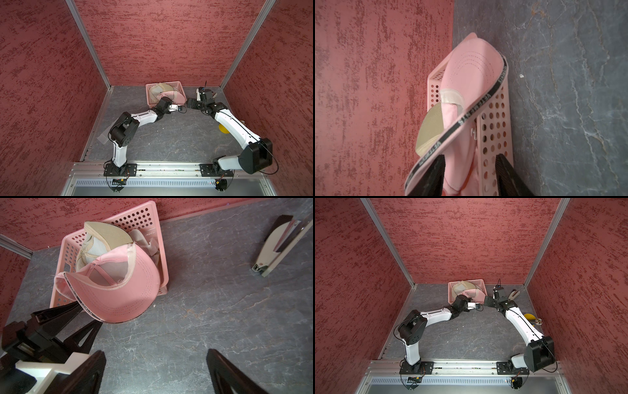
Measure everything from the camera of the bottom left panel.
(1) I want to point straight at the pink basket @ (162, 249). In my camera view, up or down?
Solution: up
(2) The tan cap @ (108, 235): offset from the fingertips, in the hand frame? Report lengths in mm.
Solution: left 136 millimeters, up 87 millimeters, forward 293 millimeters
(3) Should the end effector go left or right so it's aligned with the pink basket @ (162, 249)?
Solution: right
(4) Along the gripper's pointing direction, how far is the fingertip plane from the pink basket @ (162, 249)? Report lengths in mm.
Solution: roughly 220 millimeters
